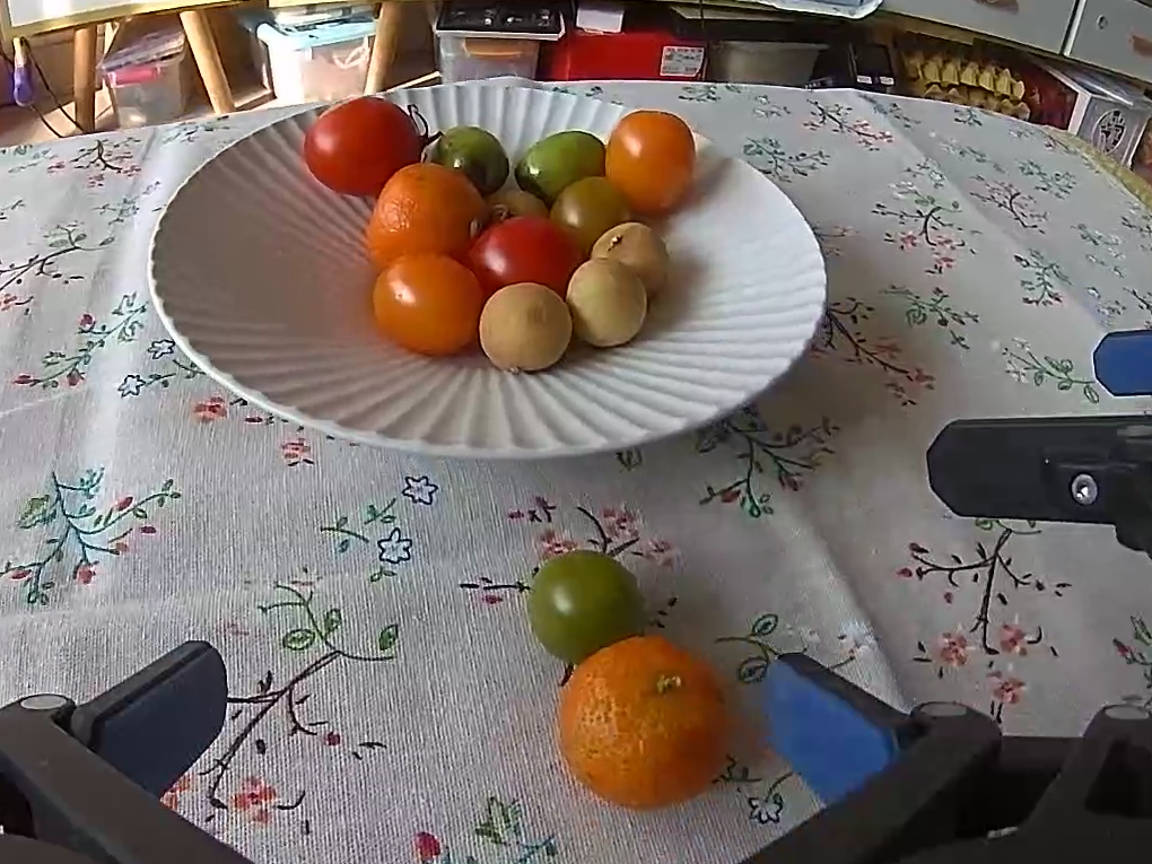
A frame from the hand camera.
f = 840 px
Measure the width of the orange tomato at <429, 302> from the image. Reply in plain English.

Around 28mm across.

farther from camera: the white ribbed plate or the green tomato at <586, 603>? Reply in plain English.

The white ribbed plate sits farther back.

